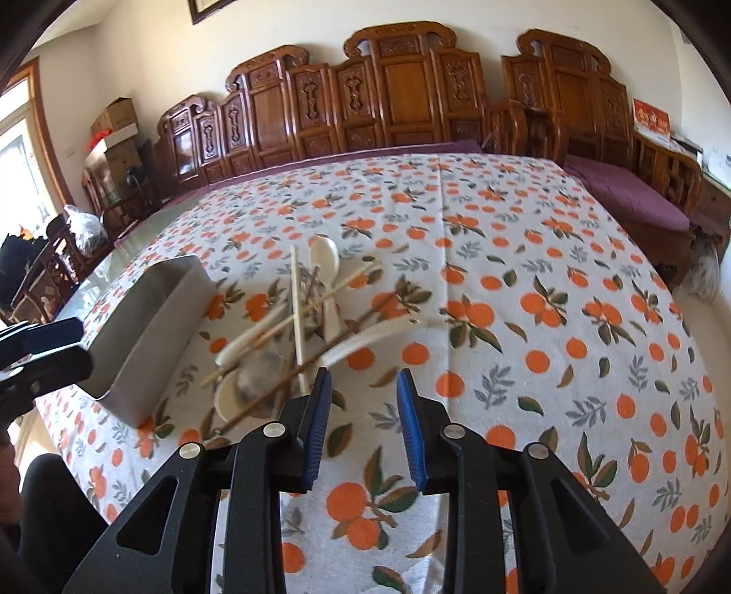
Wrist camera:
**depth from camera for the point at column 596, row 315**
0.195 metres

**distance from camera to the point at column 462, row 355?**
0.201 metres

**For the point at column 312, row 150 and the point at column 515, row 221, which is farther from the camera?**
the point at column 312, row 150

